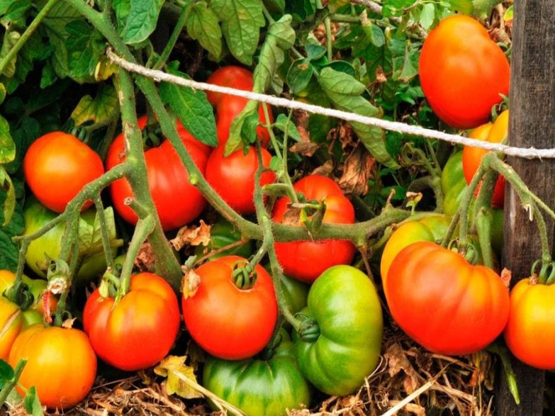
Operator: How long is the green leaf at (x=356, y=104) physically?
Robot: 0.104 m
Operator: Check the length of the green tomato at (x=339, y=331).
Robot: 0.105 m
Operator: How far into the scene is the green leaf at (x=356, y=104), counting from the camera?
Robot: 1.029 m
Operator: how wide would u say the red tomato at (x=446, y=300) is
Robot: 0.095 m
